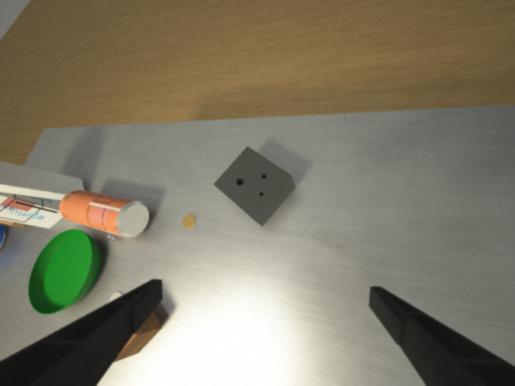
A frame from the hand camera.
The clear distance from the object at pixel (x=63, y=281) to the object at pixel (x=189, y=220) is 0.143 m.
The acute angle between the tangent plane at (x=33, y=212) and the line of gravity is 0°.
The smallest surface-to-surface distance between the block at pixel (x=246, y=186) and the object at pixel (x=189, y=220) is 0.055 m.
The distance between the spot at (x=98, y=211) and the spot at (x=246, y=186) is 0.216 m.
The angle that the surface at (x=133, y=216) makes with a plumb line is 0°.
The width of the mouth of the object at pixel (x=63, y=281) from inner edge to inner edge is 0.120 m.
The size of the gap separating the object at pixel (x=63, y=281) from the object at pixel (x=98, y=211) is 0.010 m.
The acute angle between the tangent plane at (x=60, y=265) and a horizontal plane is 0°.
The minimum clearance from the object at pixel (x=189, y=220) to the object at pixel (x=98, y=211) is 0.058 m.
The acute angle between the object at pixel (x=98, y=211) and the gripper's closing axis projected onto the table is 13°.
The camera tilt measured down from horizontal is 63°.
